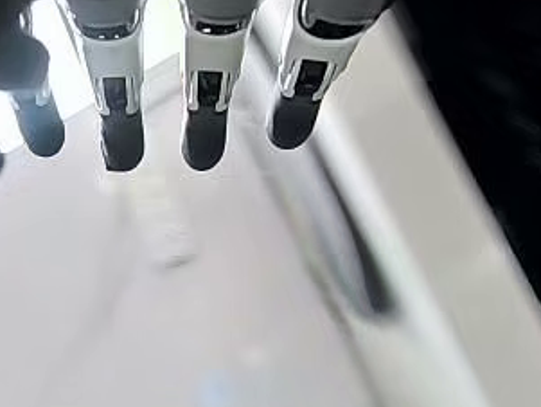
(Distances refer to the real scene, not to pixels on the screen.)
Operator: I'd like to know the distance between point [342, 346] and point [137, 117]. No need to be exact.
Robot: 74 cm
Operator: I'd like to know the distance between point [130, 58] and point [184, 373]. No need to be exact.
Robot: 77 cm
Operator: I'd like to know the distance between point [540, 335] and point [527, 404]. No need to be exact.
Robot: 3 cm
Operator: How far does the camera sit from point [527, 404]? No need to be exact.
Robot: 31 cm
Operator: Point [137, 117]: how much farther than point [130, 58]? No need to be exact.
Robot: 3 cm
Operator: depth of point [540, 335]
No need to be exact.
Robot: 32 cm
Operator: Of the two, point [342, 346] and point [103, 112], which is closest to the camera?
Robot: point [103, 112]
